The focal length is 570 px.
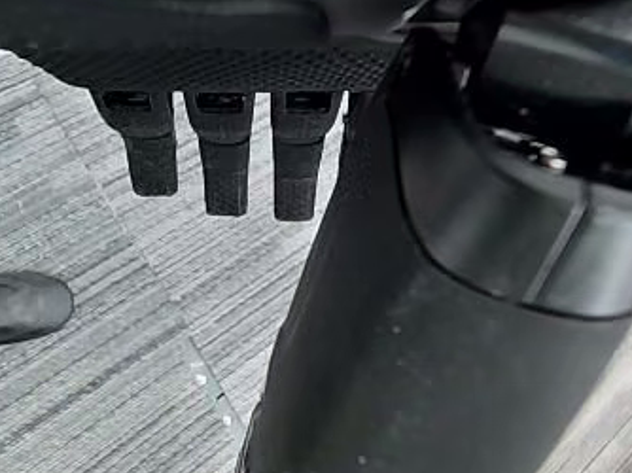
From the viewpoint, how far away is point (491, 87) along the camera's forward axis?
0.055m

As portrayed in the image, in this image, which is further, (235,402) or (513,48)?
(235,402)

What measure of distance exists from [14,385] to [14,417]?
0.095 feet

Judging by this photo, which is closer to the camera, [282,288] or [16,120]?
[16,120]

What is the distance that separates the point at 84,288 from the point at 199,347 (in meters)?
0.135

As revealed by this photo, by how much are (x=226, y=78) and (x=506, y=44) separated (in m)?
0.051

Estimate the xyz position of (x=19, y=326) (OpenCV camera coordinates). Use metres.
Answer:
(-0.279, 0.084, 0.536)

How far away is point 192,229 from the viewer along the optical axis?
0.620 metres

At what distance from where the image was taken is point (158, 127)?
0.138 metres

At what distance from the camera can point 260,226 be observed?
2.153 ft

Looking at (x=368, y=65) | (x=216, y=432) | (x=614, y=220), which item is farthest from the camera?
(x=216, y=432)

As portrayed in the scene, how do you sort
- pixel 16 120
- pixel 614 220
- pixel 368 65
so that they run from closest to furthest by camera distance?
pixel 614 220 < pixel 368 65 < pixel 16 120

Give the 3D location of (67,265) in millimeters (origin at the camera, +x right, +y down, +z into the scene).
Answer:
(-246, 29, 561)

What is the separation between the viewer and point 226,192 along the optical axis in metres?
0.186

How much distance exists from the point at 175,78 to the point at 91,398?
0.546m

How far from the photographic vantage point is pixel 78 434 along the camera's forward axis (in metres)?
0.561

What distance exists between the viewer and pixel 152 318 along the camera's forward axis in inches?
23.46

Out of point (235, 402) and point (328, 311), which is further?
point (235, 402)

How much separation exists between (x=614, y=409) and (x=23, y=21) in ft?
3.253

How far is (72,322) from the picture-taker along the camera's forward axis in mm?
561

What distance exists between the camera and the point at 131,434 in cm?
58.4

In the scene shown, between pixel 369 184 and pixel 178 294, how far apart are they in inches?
22.87

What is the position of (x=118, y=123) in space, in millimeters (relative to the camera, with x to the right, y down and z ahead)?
(-47, -27, 133)
